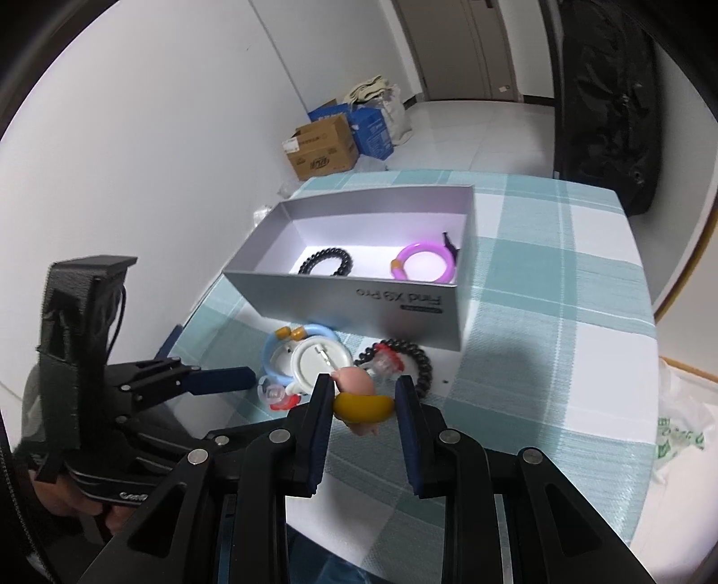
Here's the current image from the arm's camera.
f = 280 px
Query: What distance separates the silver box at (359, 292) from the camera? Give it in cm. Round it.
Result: 15 centimeters
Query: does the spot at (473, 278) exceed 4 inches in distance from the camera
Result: Yes
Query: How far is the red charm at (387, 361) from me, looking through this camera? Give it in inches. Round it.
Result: 7 inches
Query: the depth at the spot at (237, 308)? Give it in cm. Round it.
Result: 27 centimeters
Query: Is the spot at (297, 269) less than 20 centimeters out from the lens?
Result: No
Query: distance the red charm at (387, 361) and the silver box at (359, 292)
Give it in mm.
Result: 45 millimeters
